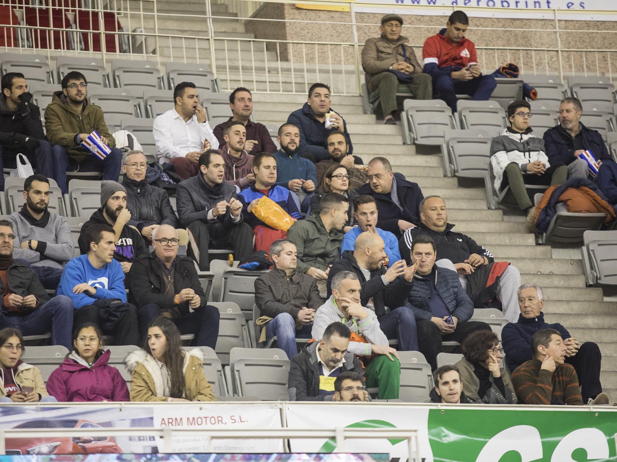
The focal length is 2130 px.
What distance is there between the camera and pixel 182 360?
467 inches

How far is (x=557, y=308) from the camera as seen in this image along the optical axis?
1633 cm

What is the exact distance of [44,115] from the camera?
17105mm

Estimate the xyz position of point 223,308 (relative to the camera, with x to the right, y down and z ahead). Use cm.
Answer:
(-56, 51, 1403)

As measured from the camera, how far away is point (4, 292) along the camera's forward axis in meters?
13.0

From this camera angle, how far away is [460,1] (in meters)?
24.1

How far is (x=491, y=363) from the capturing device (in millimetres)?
12776

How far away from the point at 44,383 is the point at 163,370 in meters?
0.74

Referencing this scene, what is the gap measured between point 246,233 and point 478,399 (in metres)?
3.20

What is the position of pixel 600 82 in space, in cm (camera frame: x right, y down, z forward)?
(306, -156, 2233)

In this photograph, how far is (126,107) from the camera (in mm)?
18759

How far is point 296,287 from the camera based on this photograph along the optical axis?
13844 mm

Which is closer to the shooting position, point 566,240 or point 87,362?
point 87,362

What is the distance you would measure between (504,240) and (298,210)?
87.3 inches

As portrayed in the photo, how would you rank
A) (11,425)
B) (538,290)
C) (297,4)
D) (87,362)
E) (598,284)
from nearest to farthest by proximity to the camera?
(11,425), (87,362), (538,290), (598,284), (297,4)

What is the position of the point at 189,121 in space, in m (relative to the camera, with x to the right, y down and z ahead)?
(-0.99, -0.92, 17.76)

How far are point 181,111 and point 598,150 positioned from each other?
12.5 feet

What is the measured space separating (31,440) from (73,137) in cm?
771

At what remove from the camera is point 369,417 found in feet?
33.9

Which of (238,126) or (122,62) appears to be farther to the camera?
(122,62)

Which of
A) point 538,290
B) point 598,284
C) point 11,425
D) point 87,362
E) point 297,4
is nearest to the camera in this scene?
point 11,425

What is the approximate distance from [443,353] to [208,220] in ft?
8.27
